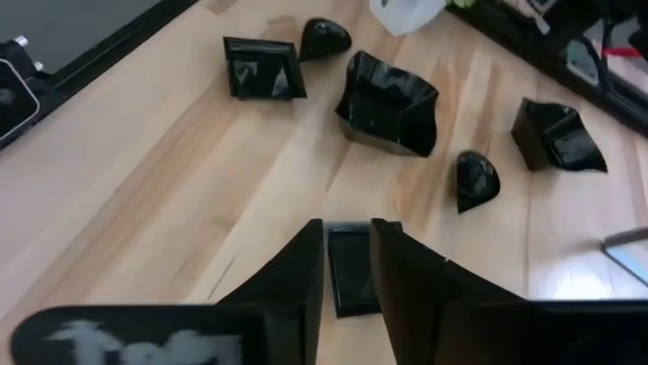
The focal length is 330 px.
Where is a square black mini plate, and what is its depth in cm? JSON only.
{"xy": [264, 71], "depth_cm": 27.2}
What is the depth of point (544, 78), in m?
0.437
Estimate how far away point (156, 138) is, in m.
0.232
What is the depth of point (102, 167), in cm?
21.4
